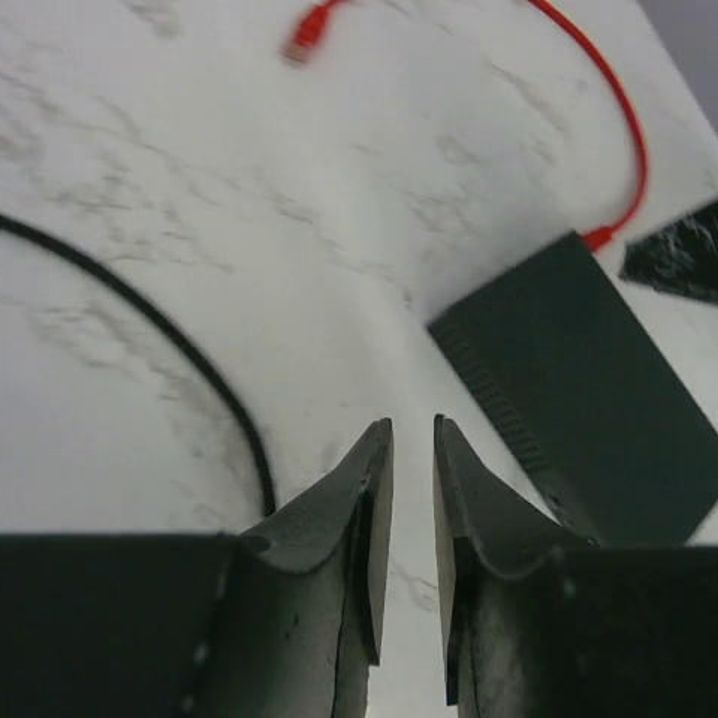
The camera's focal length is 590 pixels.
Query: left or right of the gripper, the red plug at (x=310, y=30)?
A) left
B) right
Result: A
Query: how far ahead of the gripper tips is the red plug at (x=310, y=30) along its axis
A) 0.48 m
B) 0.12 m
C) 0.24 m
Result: C
